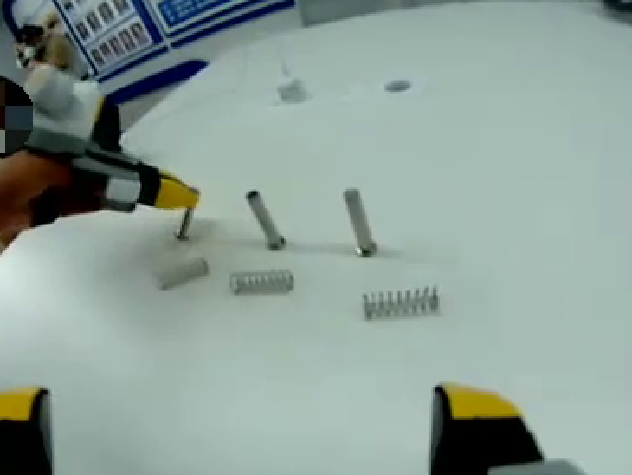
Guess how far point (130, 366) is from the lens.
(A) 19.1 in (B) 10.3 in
B
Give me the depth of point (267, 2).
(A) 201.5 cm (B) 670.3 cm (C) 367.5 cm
A
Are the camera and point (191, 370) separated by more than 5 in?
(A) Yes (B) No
A
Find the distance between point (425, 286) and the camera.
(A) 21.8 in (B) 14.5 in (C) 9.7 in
C
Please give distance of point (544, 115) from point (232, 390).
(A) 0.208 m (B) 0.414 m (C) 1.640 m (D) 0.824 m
B
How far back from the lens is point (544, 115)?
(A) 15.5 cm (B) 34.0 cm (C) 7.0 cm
B
